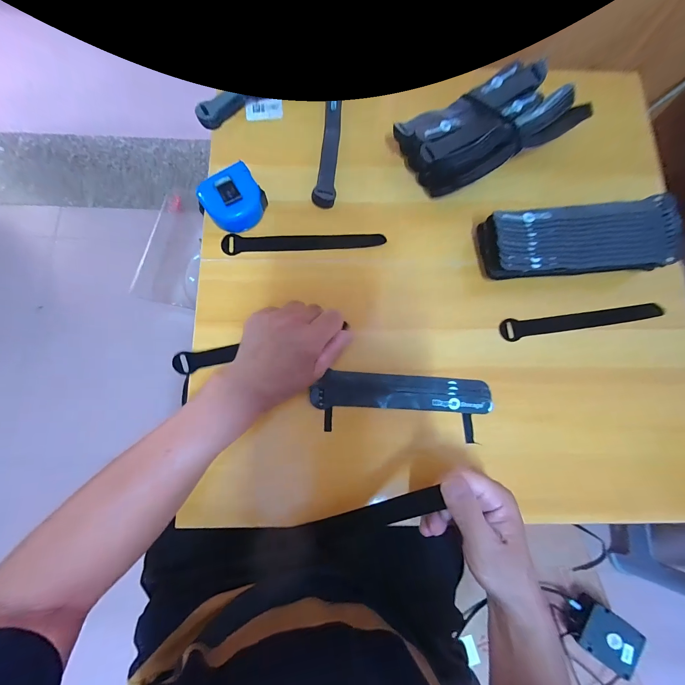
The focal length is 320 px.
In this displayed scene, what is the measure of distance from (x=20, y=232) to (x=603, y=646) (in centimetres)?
167.5

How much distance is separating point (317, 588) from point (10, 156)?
140.1cm

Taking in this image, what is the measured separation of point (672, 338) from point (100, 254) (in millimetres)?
1430

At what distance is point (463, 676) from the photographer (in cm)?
38.0

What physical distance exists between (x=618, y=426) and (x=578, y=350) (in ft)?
0.41

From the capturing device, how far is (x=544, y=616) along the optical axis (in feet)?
0.86

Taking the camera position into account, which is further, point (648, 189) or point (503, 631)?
point (648, 189)

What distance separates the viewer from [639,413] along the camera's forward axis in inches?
17.38

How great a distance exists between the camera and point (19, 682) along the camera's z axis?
0.643 feet

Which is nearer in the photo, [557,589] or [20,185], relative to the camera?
[557,589]

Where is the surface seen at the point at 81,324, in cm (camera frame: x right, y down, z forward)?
(-96.1, -6.8, 118.0)

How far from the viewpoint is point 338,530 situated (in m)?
0.44

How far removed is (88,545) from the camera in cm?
24.4

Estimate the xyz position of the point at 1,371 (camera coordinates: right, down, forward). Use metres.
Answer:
(-1.220, 0.105, 1.143)

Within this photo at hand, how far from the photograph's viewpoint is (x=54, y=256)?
101.7 centimetres

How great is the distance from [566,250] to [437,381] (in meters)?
0.21

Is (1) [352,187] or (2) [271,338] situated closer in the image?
(2) [271,338]

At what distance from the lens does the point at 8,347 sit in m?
1.13

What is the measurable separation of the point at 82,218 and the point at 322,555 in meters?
1.17

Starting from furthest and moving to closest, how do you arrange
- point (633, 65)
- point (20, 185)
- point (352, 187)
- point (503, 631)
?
point (20, 185) → point (633, 65) → point (352, 187) → point (503, 631)

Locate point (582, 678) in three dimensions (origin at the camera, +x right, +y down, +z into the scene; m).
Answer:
(0.400, 0.561, 0.533)

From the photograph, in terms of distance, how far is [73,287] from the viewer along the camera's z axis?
1088 millimetres

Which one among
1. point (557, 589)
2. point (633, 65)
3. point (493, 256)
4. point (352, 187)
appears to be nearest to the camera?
point (493, 256)
